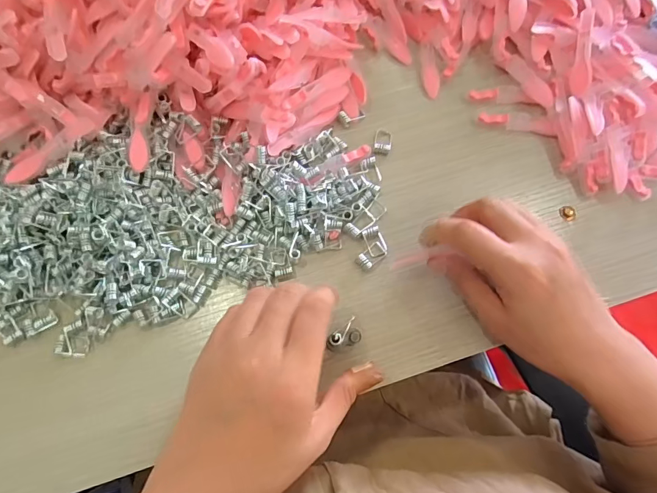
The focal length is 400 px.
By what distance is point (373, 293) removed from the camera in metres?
0.293

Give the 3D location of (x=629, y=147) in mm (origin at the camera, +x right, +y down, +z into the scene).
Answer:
(234, -77, 309)

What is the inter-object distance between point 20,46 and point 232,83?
156 millimetres

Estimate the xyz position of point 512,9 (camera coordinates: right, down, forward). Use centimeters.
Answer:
(15.7, -20.3, 34.3)

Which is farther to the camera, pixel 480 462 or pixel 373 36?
pixel 373 36

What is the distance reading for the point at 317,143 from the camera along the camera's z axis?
0.329 metres

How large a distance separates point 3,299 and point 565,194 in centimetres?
43.4

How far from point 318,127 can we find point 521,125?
16.9cm

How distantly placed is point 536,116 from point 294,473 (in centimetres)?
31.9

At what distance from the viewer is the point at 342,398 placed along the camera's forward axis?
0.781 feet

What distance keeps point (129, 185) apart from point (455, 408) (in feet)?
1.120

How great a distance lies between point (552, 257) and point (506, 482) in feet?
0.439

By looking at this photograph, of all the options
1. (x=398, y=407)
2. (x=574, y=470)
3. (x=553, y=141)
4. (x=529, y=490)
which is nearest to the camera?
(x=529, y=490)

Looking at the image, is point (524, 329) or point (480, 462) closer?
point (524, 329)

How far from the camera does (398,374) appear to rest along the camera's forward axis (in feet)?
0.892

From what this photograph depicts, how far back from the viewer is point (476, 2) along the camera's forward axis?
367 mm

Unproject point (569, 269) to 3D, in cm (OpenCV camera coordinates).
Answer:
(14.1, 1.4, 23.2)

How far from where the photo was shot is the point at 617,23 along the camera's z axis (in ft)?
1.119

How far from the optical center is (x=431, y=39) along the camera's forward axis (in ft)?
1.175

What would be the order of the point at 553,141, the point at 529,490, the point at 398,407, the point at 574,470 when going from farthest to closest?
the point at 398,407 → the point at 553,141 → the point at 574,470 → the point at 529,490

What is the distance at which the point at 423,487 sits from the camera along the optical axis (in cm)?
22.7

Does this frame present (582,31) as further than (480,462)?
Yes

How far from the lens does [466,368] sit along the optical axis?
0.429m
